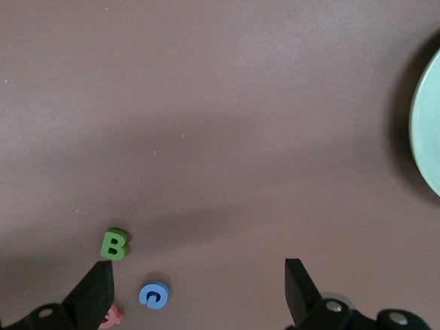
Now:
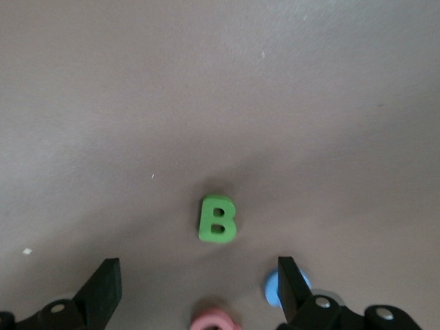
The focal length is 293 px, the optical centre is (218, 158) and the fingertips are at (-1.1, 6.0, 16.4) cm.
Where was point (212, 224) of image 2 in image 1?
[109, 248]
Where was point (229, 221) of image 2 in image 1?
[120, 248]
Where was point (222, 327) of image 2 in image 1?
[109, 313]
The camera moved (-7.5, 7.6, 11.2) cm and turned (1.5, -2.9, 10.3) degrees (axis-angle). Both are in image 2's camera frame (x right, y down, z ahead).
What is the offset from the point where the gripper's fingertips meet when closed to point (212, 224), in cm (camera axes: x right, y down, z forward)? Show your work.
Match in image 1: (109, 248)
Lens distortion: small
Without the rotation = (109, 248) rotated by (-1.5, 2.9, -10.3) degrees = (143, 272)
Parallax in x = 143 - 212 = -69 px
Pixels from centre = 143 - 218 = -75 px
Depth = (focal length * move right - pixels from centre * move ahead) / parallax = (293 * (-7.5) - (-75) * 11.2) / (-69) = (-2197.5 - (-840)) / (-69) = -1357.5 / (-69) = 19.7 cm
Right of the camera = (x - centre x) * depth / focal length = (212 - 218) * 19.7 / 293 = -0.4 cm
Down from the camera = (y - centre y) * depth / focal length = (224 - 158) * 19.7 / 293 = 4.4 cm
Offset = (right, down, depth) - fingertips = (-0.4, 4.4, 19.7) - (-1.1, 6.0, 16.4) = (0.7, -1.6, 3.3) cm
Between the fingers? no
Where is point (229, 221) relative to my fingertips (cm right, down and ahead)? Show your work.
Match in image 1: (120, 248)
Lens distortion: small
Without the rotation = (120, 248) rotated by (-1.5, 2.9, -10.3) degrees = (153, 270)
Parallax in x = 153 - 229 = -76 px
Pixels from centre = 153 - 218 = -65 px
Depth = (focal length * move right - pixels from centre * move ahead) / parallax = (293 * (-7.5) - (-65) * 11.2) / (-76) = (-2197.5 - (-728)) / (-76) = -1469.5 / (-76) = 19.3 cm
Right of the camera = (x - centre x) * depth / focal length = (229 - 218) * 19.3 / 293 = 0.7 cm
Down from the camera = (y - centre y) * depth / focal length = (221 - 158) * 19.3 / 293 = 4.1 cm
Offset = (right, down, depth) - fingertips = (0.7, 4.1, 19.3) - (-1.1, 6.0, 16.4) = (1.8, -1.9, 2.9) cm
Between the fingers? no
